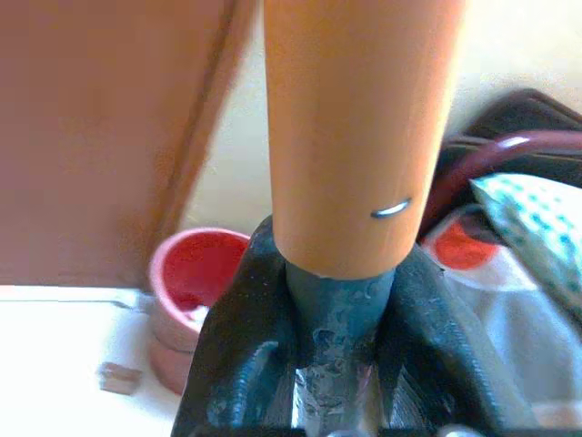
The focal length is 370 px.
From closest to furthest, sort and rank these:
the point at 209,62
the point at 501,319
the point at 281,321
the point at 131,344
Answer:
the point at 281,321
the point at 209,62
the point at 501,319
the point at 131,344

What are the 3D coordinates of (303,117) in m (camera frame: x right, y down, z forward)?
(0.001, -0.017, 0.061)

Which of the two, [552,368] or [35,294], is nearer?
[552,368]

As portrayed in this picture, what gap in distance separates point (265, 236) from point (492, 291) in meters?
0.721

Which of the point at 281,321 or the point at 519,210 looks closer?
the point at 281,321

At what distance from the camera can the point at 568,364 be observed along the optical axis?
1.903 ft

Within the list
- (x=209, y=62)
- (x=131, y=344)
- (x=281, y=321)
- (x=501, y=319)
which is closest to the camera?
(x=281, y=321)

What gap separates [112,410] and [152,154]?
49.1cm

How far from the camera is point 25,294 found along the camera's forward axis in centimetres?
78.1

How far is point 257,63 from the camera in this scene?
1.862 ft

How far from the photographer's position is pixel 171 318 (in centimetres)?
60.1

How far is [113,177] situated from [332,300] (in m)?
0.663

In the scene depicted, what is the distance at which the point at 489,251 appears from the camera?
0.700 m

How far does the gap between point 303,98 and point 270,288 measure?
1.29 inches

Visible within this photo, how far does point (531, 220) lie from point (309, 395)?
27.76 inches

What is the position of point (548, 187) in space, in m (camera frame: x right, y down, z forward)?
(0.472, -0.060, 0.686)

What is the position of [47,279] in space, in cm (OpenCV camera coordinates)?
(-52.6, 12.6, 77.4)

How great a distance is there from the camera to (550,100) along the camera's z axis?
78.3 cm

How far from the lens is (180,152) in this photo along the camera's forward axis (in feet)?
2.100

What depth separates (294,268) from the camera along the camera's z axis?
64mm

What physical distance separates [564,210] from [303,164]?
74.5cm

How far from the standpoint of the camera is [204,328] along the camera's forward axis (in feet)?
0.212

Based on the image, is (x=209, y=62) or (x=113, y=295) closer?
(x=209, y=62)
